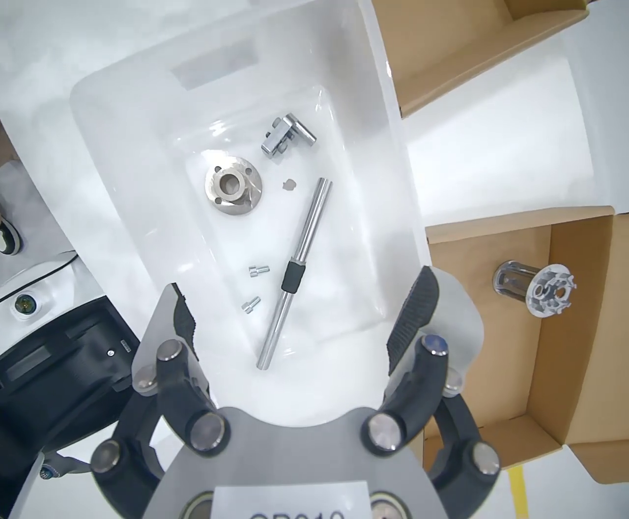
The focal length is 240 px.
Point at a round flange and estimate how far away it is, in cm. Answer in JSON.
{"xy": [233, 188], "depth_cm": 23.6}
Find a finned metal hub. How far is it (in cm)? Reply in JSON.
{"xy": [538, 289], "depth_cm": 23.6}
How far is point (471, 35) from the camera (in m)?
0.228
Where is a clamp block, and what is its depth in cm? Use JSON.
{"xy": [285, 138], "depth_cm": 23.3}
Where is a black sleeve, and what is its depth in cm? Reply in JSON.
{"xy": [295, 273], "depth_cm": 26.0}
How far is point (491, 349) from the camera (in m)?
0.307
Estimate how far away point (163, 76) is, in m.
0.162
